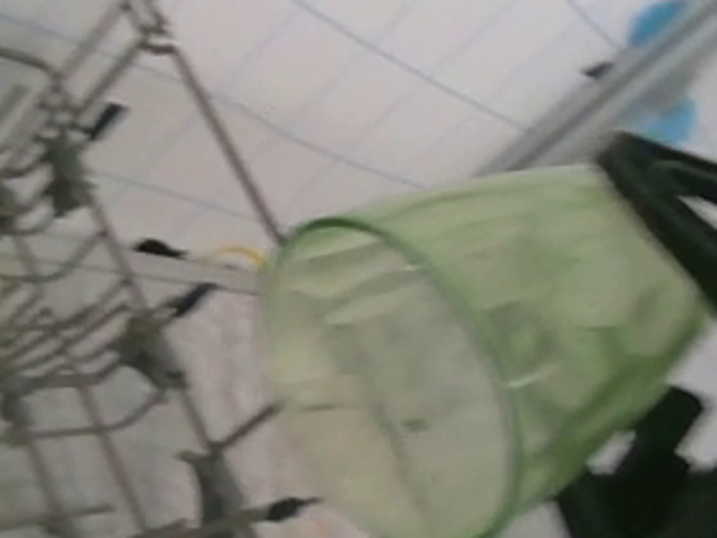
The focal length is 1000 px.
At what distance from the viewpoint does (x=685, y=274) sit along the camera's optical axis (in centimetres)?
24.0

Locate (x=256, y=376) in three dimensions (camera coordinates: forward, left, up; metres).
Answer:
(0.658, 0.068, -0.071)

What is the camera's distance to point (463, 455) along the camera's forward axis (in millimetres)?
218

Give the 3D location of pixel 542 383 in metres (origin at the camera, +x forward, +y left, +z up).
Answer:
(0.209, -0.037, -0.024)

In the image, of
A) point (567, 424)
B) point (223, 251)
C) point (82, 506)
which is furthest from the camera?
point (223, 251)

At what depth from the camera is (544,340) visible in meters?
0.213

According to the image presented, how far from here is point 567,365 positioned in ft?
0.705

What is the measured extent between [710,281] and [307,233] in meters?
0.091

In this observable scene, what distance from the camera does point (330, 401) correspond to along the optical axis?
0.242 meters

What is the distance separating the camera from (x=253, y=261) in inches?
30.93

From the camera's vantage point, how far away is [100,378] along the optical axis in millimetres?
484

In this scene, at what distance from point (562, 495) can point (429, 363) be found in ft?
0.268

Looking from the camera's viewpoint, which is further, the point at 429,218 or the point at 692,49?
the point at 692,49

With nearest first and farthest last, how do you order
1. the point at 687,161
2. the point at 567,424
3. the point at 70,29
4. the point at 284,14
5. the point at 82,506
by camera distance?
the point at 567,424 → the point at 687,161 → the point at 82,506 → the point at 70,29 → the point at 284,14

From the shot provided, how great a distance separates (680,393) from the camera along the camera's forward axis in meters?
0.302

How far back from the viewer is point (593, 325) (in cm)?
22.2

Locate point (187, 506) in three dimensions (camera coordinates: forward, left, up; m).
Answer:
(0.526, 0.092, -0.128)

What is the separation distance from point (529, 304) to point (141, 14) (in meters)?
0.356

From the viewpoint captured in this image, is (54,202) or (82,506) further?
(54,202)

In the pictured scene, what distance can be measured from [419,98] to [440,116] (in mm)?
36

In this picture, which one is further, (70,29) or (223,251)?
(223,251)

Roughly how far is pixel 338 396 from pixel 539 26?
1.685 feet

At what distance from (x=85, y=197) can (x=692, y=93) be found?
483 millimetres
